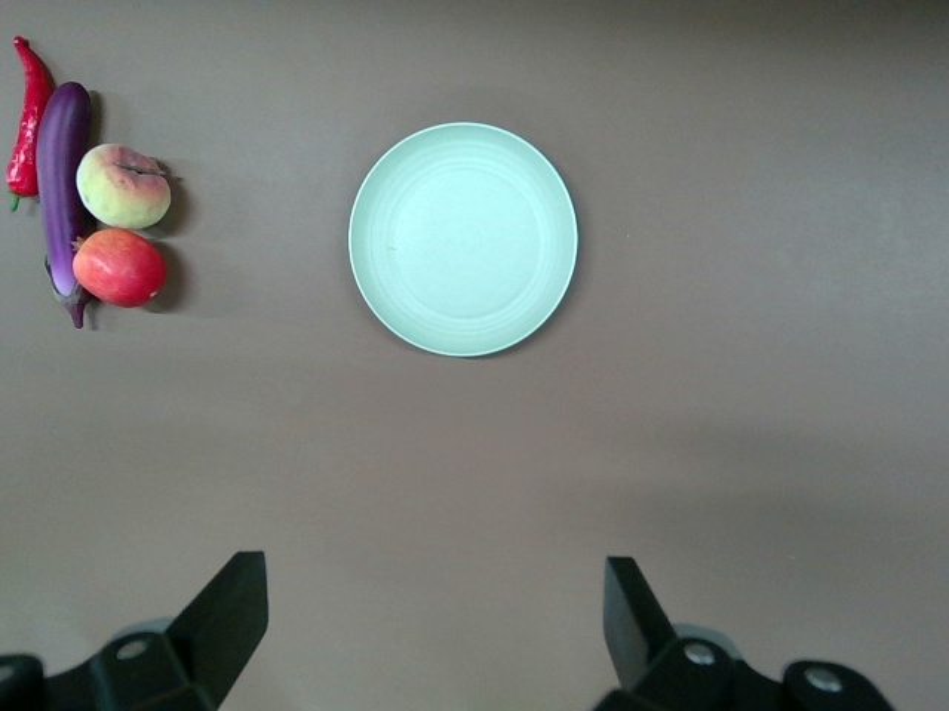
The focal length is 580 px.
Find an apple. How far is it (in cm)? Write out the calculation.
Pixel: (123, 185)
Edge pixels: (105, 222), (139, 155)
Apparent span = √((139 - 105)² + (222 - 155)²) = 75 px
True span ≈ 7.5 cm
Distance = focal length × true span / apparent span = 580 × 7.5 / 75 = 58.0 cm
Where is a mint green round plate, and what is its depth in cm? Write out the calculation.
Pixel: (463, 222)
Edge pixels: (463, 123), (463, 356)
Apparent span = 356 - 123 = 233 px
True span ≈ 23.0 cm
Distance = focal length × true span / apparent span = 580 × 23.0 / 233 = 57.3 cm
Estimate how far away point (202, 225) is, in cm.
61.2
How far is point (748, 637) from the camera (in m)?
0.623
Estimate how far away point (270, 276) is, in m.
0.613
